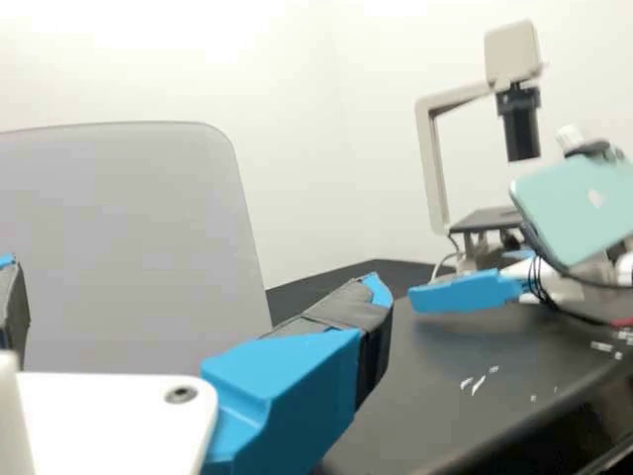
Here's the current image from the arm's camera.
In camera coordinates, pixel (130, 346) has a depth of 0.429 meters.
The distance from the camera to the white appliance @ (119, 238) exceeds that to pixel (516, 365) by 0.099 meters.
From where the picture was taken, pixel (49, 280) is about 0.398 meters away.
Seen from the camera, of pixel (407, 139) and pixel (26, 80) the further one is pixel (407, 139).
The estimated distance from pixel (407, 139) to the white appliance @ (119, 238) is 0.945 meters.
